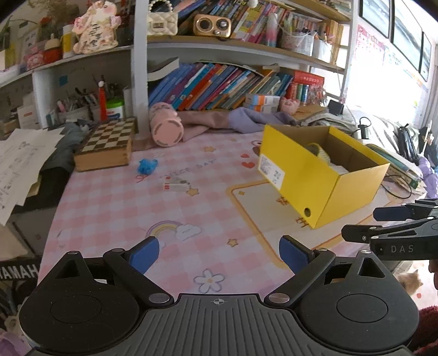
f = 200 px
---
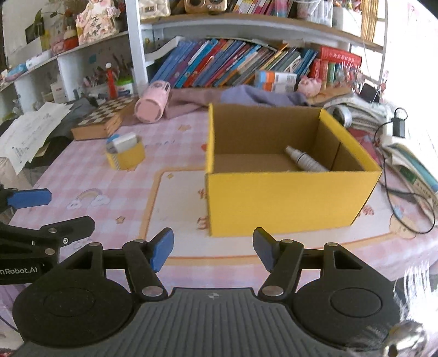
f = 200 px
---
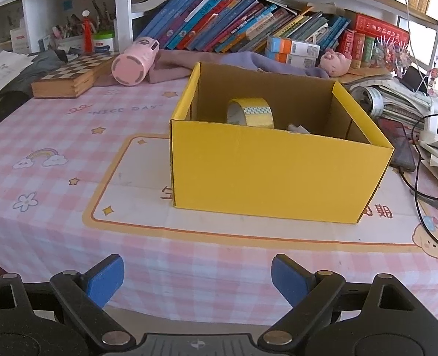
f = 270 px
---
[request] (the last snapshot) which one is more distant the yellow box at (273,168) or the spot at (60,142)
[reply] The spot at (60,142)
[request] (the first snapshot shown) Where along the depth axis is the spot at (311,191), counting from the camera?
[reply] 13.3in
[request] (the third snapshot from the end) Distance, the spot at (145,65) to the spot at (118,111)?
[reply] 8.1in
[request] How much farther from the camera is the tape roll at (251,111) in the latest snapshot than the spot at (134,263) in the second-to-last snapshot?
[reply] 12.0in
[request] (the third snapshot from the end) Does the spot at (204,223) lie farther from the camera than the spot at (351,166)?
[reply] No
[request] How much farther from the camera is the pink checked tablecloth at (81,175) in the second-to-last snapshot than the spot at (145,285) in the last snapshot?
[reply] 4.1in
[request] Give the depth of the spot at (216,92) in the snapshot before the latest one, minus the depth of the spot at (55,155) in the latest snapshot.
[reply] 8.3in
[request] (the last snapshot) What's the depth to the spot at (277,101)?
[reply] 17.8in
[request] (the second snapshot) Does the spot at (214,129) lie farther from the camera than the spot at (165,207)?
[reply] Yes
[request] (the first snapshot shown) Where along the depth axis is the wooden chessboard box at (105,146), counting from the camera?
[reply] 17.5in
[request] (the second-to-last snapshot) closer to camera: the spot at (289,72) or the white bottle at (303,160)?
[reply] The white bottle at (303,160)
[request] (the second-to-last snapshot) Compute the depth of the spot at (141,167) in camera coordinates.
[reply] 16.6in
